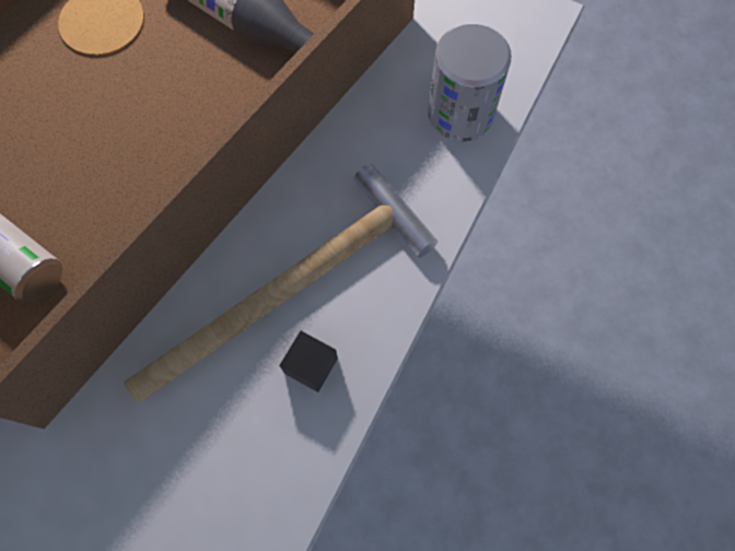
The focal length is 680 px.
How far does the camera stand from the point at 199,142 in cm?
74.6

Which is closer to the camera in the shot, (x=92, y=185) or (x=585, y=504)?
(x=92, y=185)

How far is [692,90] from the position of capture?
1.708 metres

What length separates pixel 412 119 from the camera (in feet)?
2.484

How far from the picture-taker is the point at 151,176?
28.86 inches

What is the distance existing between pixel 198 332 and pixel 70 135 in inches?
11.21

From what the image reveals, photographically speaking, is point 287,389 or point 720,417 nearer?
point 287,389

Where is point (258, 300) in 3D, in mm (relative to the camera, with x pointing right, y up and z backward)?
(-106, -24, -661)

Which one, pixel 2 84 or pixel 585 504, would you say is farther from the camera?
pixel 585 504

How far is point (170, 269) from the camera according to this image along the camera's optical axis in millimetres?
667

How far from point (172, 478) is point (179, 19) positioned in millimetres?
522

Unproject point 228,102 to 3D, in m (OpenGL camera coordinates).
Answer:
(-0.157, 0.195, -0.763)

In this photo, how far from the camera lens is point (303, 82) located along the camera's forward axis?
66.8 centimetres

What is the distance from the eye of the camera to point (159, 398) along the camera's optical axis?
0.656m

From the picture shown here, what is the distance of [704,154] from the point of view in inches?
64.81

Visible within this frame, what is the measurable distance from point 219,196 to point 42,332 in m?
0.204

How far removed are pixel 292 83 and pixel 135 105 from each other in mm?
220
